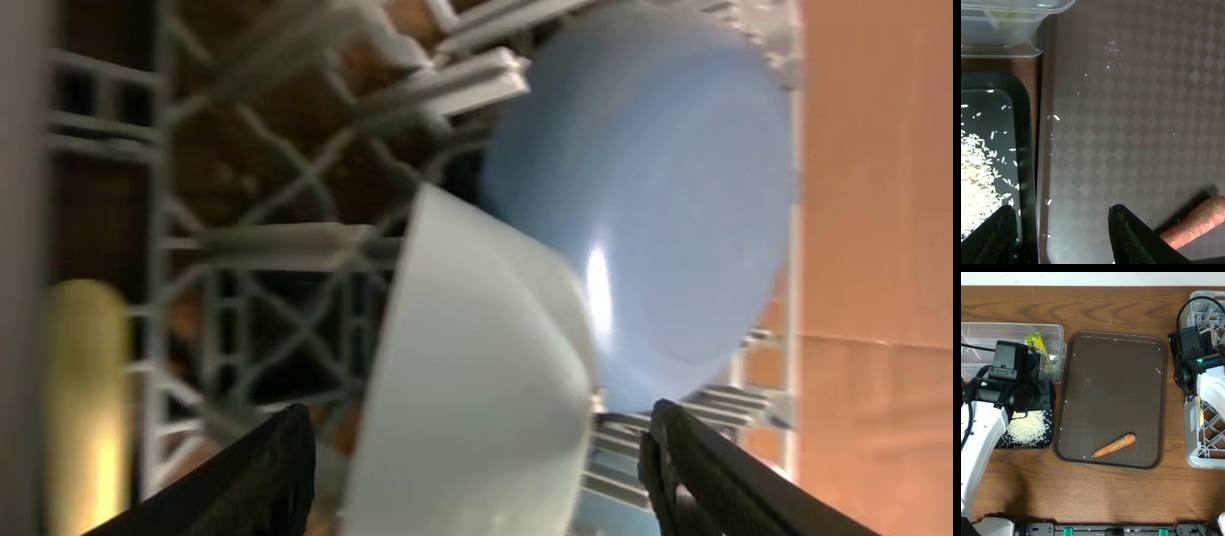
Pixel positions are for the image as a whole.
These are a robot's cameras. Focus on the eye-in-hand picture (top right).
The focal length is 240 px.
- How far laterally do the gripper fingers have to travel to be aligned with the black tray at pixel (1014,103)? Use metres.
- Left 0.042m
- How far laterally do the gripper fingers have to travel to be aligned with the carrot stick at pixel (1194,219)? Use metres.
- Right 0.147m
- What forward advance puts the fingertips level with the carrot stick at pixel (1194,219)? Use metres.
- 0.119m
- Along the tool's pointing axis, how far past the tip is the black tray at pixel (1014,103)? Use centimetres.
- 13.6cm
